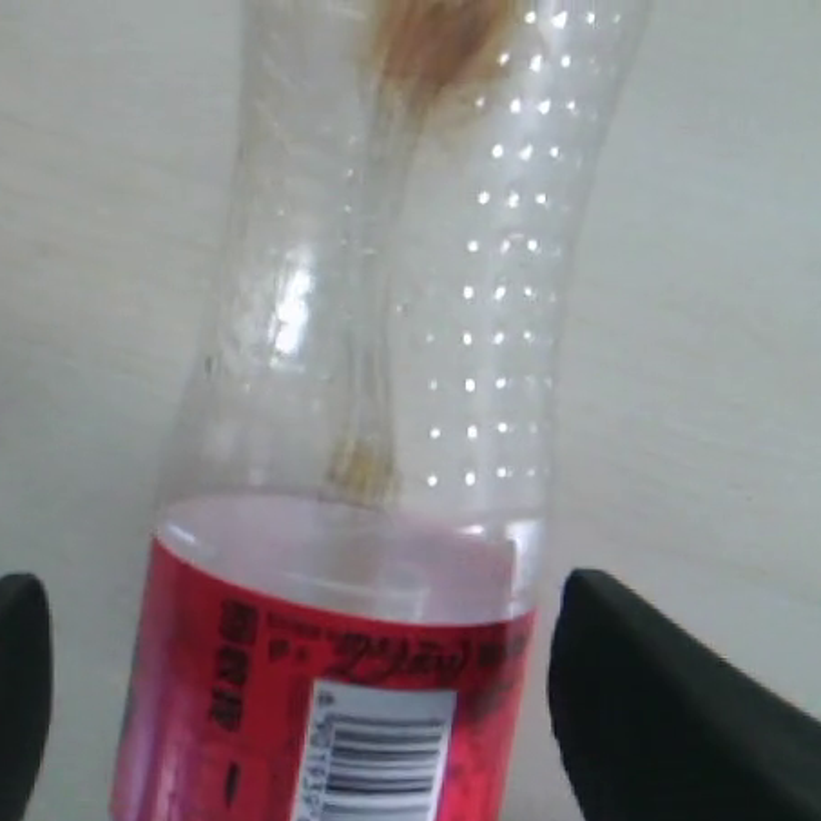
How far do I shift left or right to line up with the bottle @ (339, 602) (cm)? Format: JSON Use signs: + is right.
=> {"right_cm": 0.5}
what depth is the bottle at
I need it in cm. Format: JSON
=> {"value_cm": 11.5}
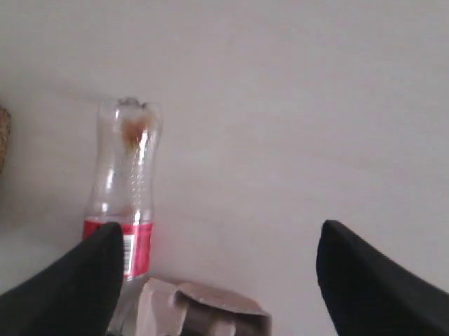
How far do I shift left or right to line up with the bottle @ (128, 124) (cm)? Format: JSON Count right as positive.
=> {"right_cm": -9.7}
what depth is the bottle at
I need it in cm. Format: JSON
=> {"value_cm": 36.6}
